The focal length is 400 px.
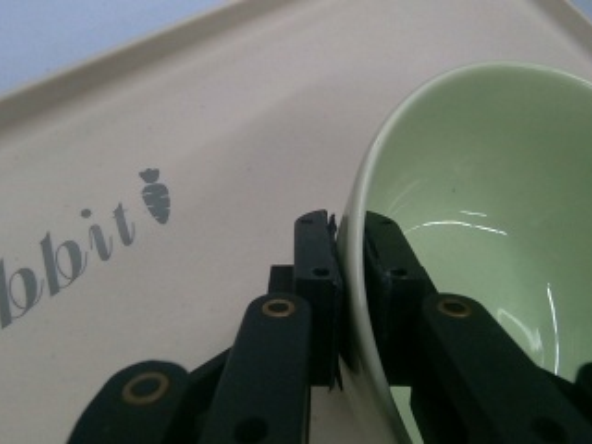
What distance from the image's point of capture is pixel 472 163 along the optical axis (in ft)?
0.393

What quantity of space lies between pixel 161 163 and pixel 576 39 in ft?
0.799

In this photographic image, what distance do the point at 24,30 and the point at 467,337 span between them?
0.573ft

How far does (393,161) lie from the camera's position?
0.103 m

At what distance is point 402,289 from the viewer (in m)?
0.073

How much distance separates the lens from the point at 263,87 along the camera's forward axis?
160mm

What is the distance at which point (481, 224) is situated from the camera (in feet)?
0.454

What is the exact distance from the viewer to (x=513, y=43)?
216mm

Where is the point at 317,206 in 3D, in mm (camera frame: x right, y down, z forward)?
(8, -6, 147)

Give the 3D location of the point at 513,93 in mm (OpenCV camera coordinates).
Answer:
(52, -31, 94)

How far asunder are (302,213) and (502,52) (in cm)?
15.3

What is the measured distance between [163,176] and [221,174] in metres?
0.019

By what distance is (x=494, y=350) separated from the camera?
0.058m

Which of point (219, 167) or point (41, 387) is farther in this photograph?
point (219, 167)

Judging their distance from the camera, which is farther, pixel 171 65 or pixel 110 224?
pixel 171 65

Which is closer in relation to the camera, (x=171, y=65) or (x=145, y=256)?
(x=145, y=256)

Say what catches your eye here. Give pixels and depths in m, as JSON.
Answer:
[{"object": "small carrot", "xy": [156, 195], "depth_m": 0.133}]

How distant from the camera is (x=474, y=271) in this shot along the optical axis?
137mm
